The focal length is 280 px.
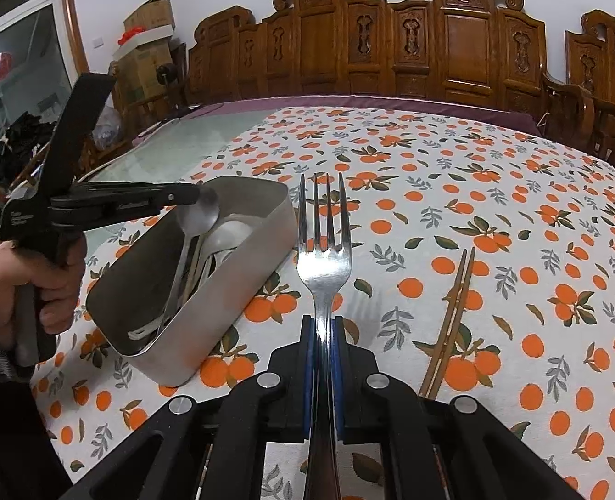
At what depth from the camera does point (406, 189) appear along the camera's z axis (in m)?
0.33

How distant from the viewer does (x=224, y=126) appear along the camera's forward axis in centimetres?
68.9

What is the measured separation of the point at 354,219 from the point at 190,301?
18.7 centimetres

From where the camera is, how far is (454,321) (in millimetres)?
189

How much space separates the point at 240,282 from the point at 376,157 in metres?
0.29

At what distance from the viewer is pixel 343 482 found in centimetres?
12.4

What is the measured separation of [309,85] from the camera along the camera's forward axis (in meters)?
1.26

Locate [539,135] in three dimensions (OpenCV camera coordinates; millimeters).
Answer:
(781, -399, 659)

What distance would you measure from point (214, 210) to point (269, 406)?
227mm

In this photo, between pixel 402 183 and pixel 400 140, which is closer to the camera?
pixel 402 183

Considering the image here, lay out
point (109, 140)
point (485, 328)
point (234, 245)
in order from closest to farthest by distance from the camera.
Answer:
point (485, 328) < point (234, 245) < point (109, 140)

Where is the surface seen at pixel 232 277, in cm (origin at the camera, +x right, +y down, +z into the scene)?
(-5.8, 2.1, 21.2)

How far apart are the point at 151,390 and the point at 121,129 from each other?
6.476 feet

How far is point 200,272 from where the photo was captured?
0.867 ft

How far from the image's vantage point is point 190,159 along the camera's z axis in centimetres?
55.8

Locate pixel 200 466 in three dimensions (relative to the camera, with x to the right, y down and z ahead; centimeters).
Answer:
(-3.0, 5.8, 5.6)

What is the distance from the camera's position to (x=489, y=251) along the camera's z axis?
231 millimetres

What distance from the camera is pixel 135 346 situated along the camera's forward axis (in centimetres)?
22.1

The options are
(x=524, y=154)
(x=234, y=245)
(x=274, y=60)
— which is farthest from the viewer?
(x=274, y=60)

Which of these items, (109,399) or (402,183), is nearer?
(109,399)

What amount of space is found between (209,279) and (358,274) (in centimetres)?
12.4

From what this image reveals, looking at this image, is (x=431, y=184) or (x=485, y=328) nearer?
(x=485, y=328)

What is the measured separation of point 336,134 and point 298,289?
1.157 feet
